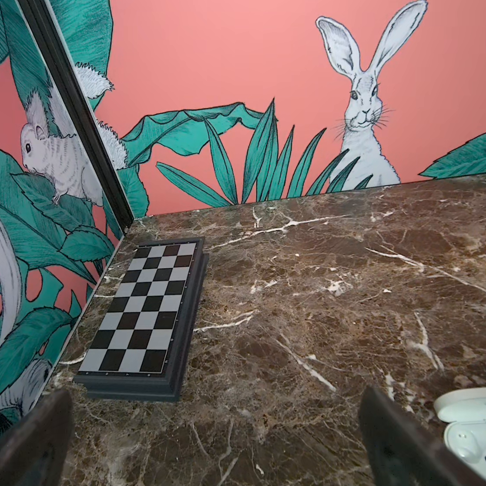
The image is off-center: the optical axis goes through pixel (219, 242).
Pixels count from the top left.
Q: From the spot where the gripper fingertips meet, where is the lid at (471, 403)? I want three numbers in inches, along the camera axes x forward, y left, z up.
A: (5.9, -8.5, -3.1)
